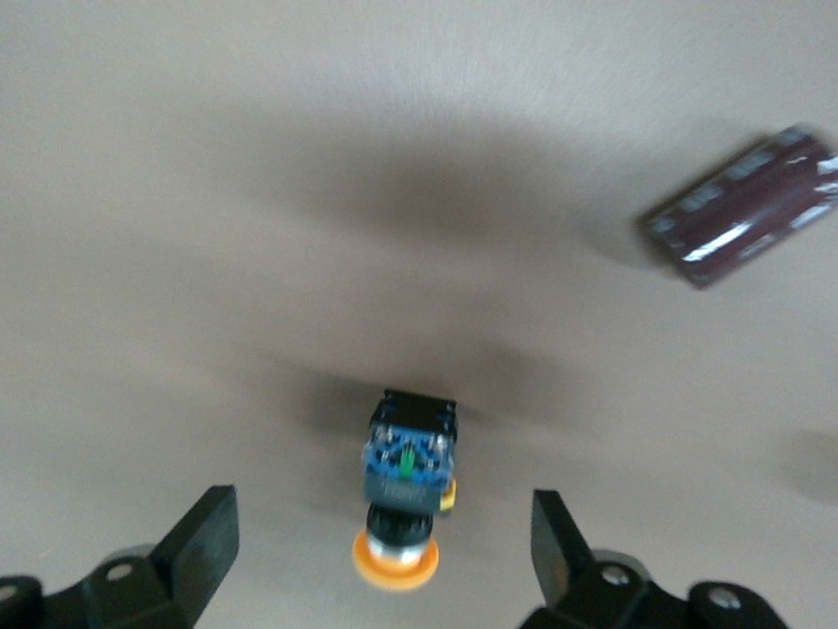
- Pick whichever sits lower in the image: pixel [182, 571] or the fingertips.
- Pixel [182, 571] is lower in the image.
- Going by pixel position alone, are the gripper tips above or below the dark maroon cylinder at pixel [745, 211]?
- The gripper tips appear below the dark maroon cylinder at pixel [745, 211] in the frame.
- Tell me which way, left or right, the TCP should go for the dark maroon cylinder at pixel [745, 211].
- Right for the dark maroon cylinder at pixel [745, 211].
